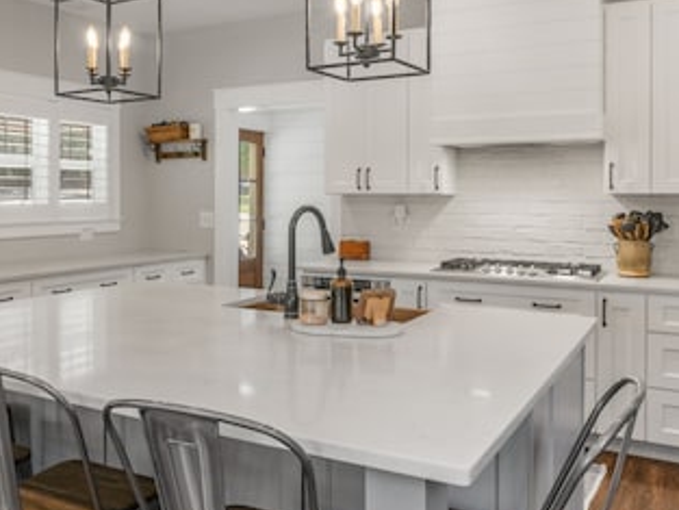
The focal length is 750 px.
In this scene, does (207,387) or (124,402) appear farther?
(207,387)

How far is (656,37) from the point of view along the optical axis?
13.8 ft

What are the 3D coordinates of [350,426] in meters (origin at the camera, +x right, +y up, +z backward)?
(0.01, -0.33, -1.49)

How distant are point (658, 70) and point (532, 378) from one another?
293 cm

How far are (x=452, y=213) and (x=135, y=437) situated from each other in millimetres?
3231

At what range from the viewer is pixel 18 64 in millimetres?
4929

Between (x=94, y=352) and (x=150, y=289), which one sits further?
(x=150, y=289)

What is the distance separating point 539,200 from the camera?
4.84m

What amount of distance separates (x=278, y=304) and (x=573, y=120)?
7.51 ft

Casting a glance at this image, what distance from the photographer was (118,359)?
1.99m

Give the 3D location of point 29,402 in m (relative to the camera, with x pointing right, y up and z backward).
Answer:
(-1.10, -0.52, -2.58)

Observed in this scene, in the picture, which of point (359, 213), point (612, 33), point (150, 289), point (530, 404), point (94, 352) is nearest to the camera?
point (530, 404)

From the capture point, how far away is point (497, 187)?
4969mm

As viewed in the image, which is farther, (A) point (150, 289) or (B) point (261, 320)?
(A) point (150, 289)

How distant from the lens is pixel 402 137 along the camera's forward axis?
4909mm

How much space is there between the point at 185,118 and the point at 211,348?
14.1ft

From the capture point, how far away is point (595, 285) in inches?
166

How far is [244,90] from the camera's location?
5815mm

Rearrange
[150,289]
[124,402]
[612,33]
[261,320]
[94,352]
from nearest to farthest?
[124,402]
[94,352]
[261,320]
[150,289]
[612,33]

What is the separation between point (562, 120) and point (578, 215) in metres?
0.67

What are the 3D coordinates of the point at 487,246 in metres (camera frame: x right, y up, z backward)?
(0.92, 0.07, -5.02)

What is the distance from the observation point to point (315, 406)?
1.61 metres

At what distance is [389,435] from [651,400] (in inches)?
124
